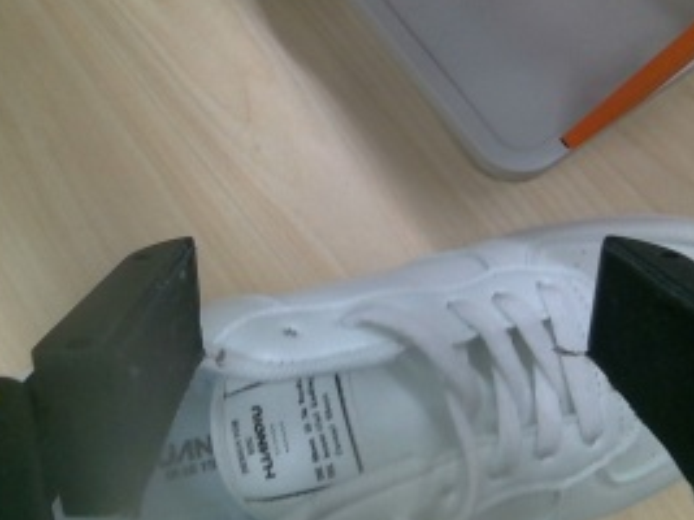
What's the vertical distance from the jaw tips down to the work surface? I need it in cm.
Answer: 13.1 centimetres
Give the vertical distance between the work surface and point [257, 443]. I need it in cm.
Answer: 6.4 centimetres
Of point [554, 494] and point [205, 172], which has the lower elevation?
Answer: Point [205, 172]
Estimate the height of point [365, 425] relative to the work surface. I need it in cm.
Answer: 6.8 centimetres
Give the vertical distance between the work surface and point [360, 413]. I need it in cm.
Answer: 6.8 centimetres
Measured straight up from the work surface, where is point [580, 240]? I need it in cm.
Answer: 5.6 centimetres
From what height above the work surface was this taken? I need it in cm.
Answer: 24.3 centimetres
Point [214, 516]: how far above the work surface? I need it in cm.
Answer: 4.3 centimetres
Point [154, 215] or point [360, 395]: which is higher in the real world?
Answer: Point [360, 395]
